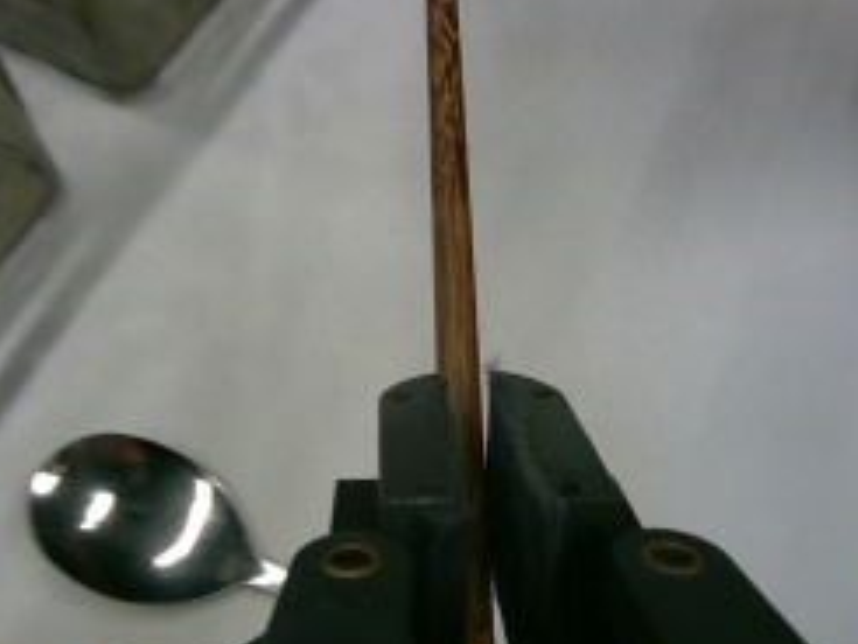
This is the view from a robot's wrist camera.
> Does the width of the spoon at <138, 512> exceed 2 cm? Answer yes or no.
yes
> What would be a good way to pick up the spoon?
Grip it by the handle
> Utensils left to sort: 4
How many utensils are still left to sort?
There are 4 utensils left to sort.
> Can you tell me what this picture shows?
A dark two-fingered gripper is around a thin brown wooden stick above a pale surface, with a shiny metal spoon at the lower left and greenish fabric-like pieces in the upper left corner.
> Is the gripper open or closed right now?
Nearly closed, around a stick
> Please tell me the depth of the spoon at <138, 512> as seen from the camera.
about 17.3 cm
